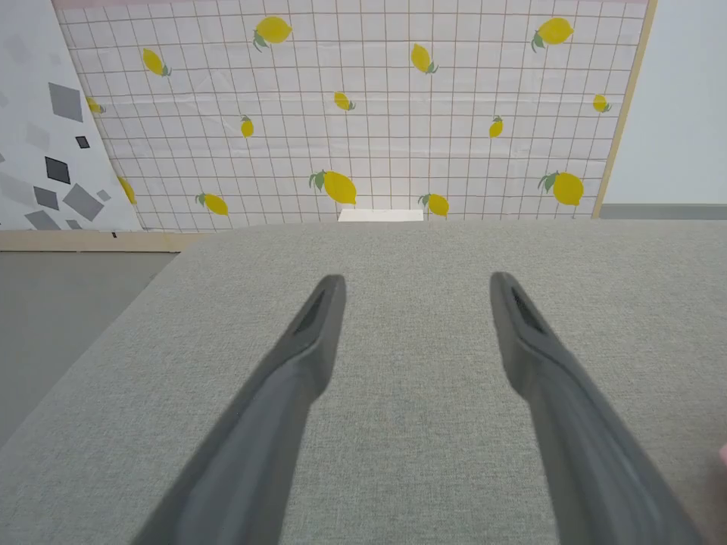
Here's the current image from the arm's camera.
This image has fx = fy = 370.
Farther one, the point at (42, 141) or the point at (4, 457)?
point at (42, 141)
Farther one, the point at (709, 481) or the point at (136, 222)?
point at (136, 222)
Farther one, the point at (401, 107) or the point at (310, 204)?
point at (310, 204)
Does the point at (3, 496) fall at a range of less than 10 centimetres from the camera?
No
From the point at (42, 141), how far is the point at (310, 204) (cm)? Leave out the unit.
63.4
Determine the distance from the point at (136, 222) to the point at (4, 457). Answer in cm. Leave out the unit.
88.5
